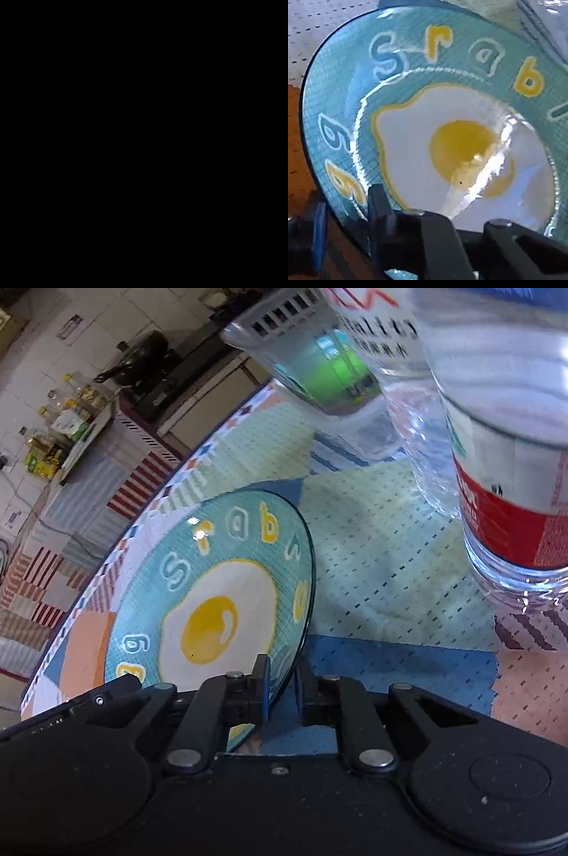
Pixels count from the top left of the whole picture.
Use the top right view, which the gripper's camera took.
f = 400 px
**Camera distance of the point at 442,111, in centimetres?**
I'd say 22.5 cm.

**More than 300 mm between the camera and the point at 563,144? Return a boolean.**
false

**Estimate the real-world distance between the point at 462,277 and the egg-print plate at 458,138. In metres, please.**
Straight line: 0.151 m.

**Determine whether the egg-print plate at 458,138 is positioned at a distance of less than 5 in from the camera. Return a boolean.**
false

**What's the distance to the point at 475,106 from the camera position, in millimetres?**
238 mm.

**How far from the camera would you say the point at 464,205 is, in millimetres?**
Looks like 204 mm.

